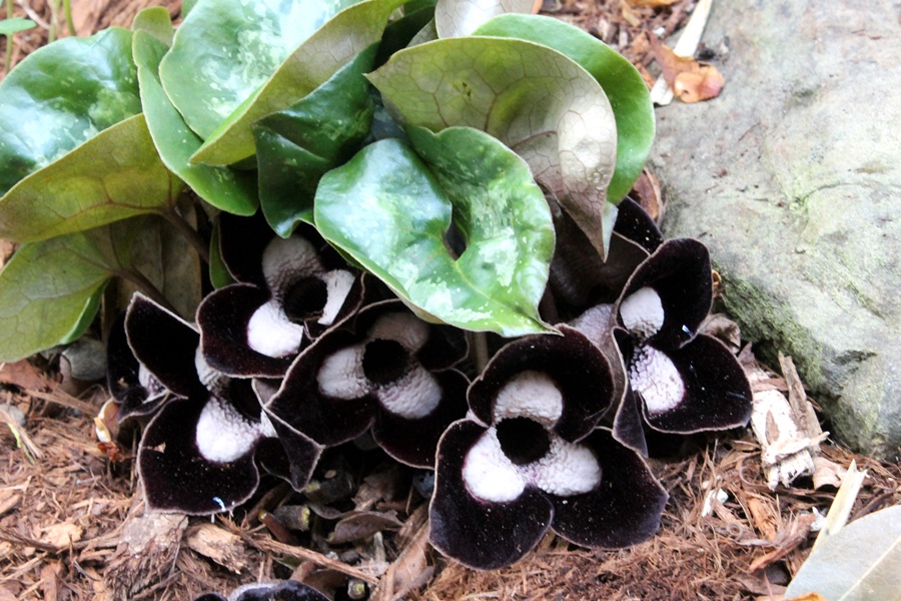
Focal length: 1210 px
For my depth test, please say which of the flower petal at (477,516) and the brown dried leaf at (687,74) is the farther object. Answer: the brown dried leaf
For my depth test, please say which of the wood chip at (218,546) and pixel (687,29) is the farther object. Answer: pixel (687,29)
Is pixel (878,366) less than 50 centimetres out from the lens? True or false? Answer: true
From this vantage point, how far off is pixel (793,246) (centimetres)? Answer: About 30.0 centimetres from the camera.
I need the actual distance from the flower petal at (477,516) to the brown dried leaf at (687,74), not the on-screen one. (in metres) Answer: 0.155 metres or so.
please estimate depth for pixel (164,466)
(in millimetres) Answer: The camera is 284 millimetres from pixel (164,466).
